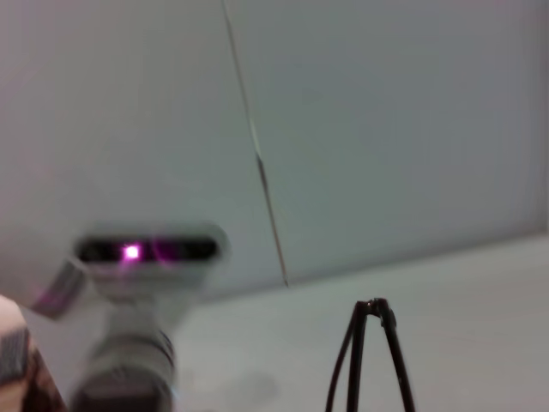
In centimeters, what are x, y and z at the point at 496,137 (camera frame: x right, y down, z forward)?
(30.0, -9.7, 72.9)

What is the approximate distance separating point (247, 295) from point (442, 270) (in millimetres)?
278

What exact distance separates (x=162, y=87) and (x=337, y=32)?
0.759ft

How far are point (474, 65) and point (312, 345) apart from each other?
0.418m

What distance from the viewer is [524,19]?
0.672 metres

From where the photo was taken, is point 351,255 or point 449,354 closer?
point 449,354

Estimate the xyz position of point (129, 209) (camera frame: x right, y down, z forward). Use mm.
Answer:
(-207, 2, 717)

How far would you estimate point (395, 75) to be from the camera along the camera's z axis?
0.684 meters

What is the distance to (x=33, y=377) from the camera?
1.874 meters

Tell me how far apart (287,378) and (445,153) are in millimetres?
379

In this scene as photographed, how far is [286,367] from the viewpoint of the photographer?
1.941ft

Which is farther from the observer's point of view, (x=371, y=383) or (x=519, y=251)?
(x=519, y=251)

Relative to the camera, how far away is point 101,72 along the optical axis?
0.649 meters

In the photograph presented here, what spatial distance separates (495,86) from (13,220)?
671mm

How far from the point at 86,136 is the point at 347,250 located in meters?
0.398

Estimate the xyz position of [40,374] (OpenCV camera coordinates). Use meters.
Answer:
(-0.858, 0.599, 1.879)

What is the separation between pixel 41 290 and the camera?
1.200 feet

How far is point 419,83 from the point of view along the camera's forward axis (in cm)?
69.1

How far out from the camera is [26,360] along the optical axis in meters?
1.955

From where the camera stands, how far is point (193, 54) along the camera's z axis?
2.136ft

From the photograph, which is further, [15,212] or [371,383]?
[15,212]
